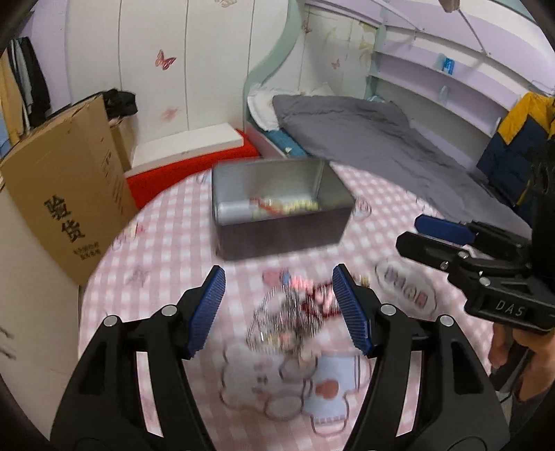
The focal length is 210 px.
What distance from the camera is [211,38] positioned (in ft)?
2.865

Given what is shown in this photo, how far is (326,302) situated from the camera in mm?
197

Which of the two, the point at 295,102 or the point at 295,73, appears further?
the point at 295,73

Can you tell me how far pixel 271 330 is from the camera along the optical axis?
0.173 m

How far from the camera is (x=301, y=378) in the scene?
0.141 meters

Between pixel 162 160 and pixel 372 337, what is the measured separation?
3.757 ft

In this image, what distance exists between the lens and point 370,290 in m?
0.089

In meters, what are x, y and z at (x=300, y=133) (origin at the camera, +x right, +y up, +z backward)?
(0.107, 0.392, -0.999)

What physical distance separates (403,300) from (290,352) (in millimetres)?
137

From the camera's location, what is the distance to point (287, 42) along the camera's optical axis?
1.058 meters

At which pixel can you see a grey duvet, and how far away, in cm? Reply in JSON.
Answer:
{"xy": [375, 138], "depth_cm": 100.1}

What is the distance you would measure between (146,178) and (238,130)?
716 millimetres

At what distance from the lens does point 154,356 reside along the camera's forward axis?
0.048m

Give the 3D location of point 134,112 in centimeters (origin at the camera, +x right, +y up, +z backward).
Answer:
(-75.6, 52.8, -84.1)

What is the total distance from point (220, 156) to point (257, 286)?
3.237 ft

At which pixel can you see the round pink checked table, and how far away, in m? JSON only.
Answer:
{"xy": [156, 250], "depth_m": 0.222}

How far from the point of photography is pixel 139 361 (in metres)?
0.129

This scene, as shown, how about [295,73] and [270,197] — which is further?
[295,73]

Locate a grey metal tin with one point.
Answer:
[277, 207]

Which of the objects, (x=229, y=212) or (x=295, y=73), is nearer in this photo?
(x=229, y=212)

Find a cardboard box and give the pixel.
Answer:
(66,194)
